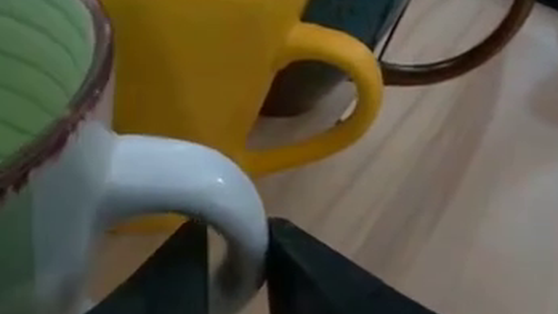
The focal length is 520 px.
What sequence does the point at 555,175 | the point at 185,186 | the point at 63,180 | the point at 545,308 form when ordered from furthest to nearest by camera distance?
1. the point at 555,175
2. the point at 545,308
3. the point at 185,186
4. the point at 63,180

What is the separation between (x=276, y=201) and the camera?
28.0 cm

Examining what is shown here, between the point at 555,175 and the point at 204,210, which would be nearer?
the point at 204,210

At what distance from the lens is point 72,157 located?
2.55 inches

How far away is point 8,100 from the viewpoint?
106 mm

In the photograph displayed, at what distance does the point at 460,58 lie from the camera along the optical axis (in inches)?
9.25

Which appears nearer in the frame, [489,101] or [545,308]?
[545,308]

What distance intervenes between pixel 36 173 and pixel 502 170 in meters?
0.345

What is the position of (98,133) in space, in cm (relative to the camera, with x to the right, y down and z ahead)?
(-2.6, -0.3, 7.2)

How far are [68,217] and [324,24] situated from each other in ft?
0.510

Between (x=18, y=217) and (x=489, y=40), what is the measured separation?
212mm

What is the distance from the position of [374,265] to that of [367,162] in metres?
0.080

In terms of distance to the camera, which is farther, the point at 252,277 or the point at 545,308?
the point at 545,308

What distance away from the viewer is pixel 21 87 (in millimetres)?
103

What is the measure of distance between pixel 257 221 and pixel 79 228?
3.3cm

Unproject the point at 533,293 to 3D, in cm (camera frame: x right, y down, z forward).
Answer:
(12.5, 6.9, 28.2)

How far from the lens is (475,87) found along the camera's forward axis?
0.437 metres

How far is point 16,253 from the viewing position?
2.31 inches

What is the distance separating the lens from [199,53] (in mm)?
128

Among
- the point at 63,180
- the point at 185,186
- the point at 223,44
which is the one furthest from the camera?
the point at 223,44

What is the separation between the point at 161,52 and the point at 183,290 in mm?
70

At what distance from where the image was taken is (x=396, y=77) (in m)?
0.248

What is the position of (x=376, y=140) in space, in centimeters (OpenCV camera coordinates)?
(6.0, -1.1, 34.8)
